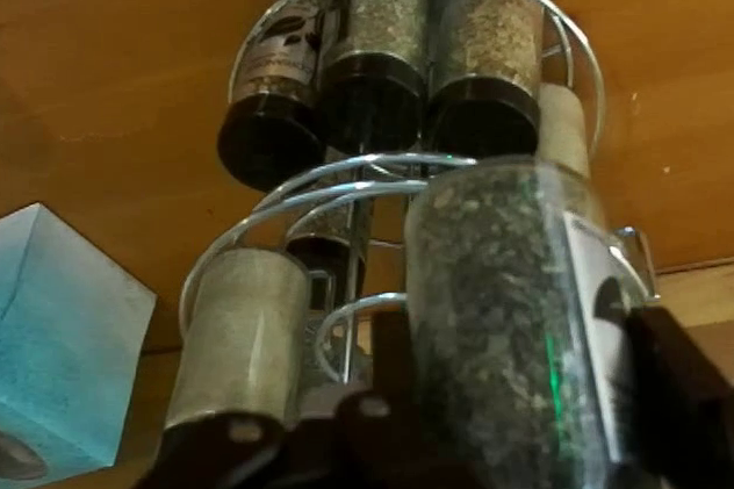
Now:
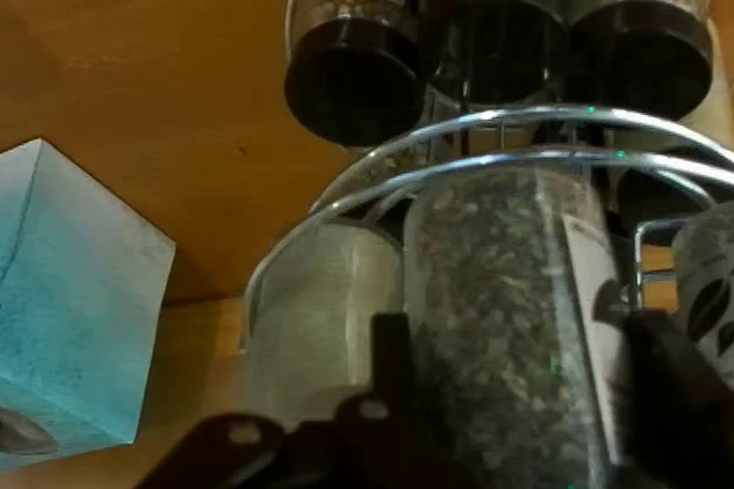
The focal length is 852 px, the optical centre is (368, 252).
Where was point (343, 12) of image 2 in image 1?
[262, 89]
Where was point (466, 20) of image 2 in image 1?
[356, 94]
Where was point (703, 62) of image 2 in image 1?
[528, 124]
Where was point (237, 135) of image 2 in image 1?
[204, 196]
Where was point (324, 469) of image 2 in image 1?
on the gripper
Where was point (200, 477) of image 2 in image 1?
on the gripper
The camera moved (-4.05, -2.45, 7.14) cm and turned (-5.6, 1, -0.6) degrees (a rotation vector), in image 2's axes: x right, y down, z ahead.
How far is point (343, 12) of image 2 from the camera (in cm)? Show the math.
Same point in image 1: (262, 89)
Lens distortion: small
With the camera's turn undone = (262, 89) rotated by (5.6, -1, 0.6) degrees = (246, -1)
Shift in x = 246 - 343 = -97 px
Pixels from centre = 246 - 368 = -122 px
Depth = (focal length · move right - pixels from centre · move ahead) / shift = (852 · (-4.05) - (-122) · 7.14) / (-97) = (-3450.6 - (-871.08)) / (-97) = -2579.52 / (-97) = 26.6 cm
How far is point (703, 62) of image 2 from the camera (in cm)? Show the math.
Same point in image 1: (528, 124)
Lens distortion: small
With the camera's turn undone = (528, 124) rotated by (5.6, -1, 0.6) degrees = (517, 39)
Shift in x = 517 - 703 = -186 px
Pixels from centre = 517 - 368 = 149 px
Depth = (focal length · move right - pixels from centre · move ahead) / shift = (852 · (-4.05) - 149 · 7.14) / (-186) = (-3450.6 - 1063.86) / (-186) = -4514.46 / (-186) = 24.3 cm
